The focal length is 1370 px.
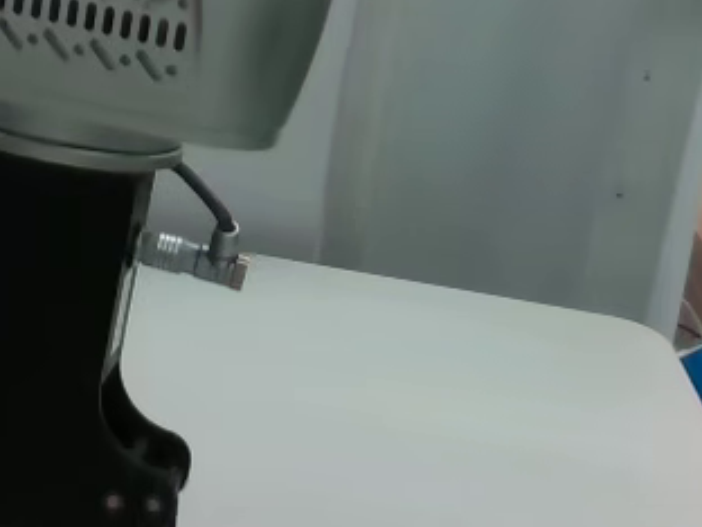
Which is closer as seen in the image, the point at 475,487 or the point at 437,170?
the point at 475,487

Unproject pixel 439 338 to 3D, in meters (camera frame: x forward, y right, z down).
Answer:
(0.701, 0.045, 0.038)

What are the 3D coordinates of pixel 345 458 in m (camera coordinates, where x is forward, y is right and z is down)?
(0.561, -0.003, 0.078)

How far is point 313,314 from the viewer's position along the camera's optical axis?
705mm

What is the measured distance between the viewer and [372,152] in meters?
0.82

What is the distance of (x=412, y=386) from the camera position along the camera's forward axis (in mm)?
641

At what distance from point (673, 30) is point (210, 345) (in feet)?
3.27

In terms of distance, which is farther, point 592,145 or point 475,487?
point 592,145

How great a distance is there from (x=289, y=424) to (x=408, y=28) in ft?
0.99

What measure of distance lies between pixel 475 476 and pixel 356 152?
0.30 m

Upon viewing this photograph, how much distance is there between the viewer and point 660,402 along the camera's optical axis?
678mm

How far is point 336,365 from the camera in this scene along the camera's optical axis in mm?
648

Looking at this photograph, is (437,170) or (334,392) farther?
(437,170)

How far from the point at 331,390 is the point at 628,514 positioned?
138mm

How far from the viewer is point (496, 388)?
0.66 meters

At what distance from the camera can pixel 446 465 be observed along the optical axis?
57.3cm

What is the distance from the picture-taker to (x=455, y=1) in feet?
2.60

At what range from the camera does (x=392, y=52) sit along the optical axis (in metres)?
0.80

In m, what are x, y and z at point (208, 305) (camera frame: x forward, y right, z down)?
(0.690, -0.072, 0.021)

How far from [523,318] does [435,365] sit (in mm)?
98
